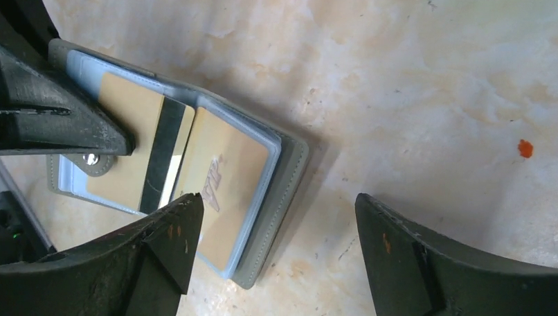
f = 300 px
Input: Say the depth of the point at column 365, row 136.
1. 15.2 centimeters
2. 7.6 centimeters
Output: 1. 15.2 centimeters
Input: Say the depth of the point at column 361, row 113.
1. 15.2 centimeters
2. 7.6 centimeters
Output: 1. 15.2 centimeters
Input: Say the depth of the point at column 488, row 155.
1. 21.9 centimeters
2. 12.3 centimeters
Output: 2. 12.3 centimeters
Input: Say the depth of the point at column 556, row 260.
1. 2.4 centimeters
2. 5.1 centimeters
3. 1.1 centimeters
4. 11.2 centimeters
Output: 4. 11.2 centimeters
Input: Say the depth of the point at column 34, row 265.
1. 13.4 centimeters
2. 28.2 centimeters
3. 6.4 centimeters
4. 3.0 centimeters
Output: 3. 6.4 centimeters
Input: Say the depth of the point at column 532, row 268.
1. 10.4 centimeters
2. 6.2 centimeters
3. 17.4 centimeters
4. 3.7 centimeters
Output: 2. 6.2 centimeters
